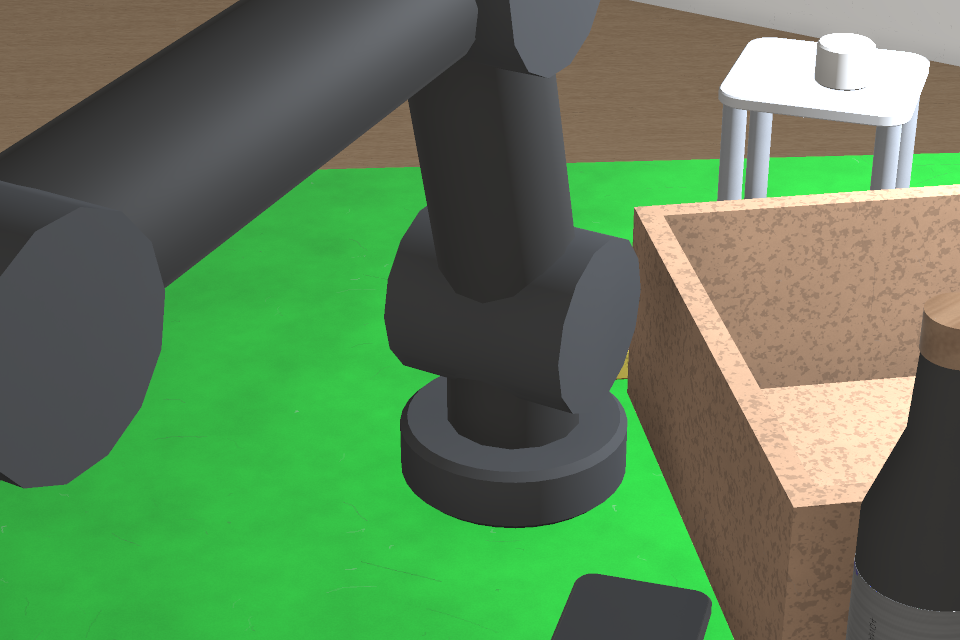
So how far away from us is the cylinder near (844, 61) in this picture (cm)? Roughly is fine. Digits only. -> 116
How much is the distance from the cylinder near (844, 61) to the spot at pixel (494, 449) (cm)? Roughly is fine. Digits only. -> 37
Along the viewing direction, how far away is the spot at pixel (708, 123) (cm)? Roughly is fine. Digits only. -> 330
How far away from the viewer does the spot at pixel (754, 350) sit (cm)? Roughly is fine. Digits only. -> 108
Depth to the spot at pixel (494, 449), please. In cm, please. Roughly is fine. Digits only. -> 97
I want the one farther from the camera, the spot at pixel (525, 57) or the spot at pixel (887, 394). -> spot at pixel (887, 394)
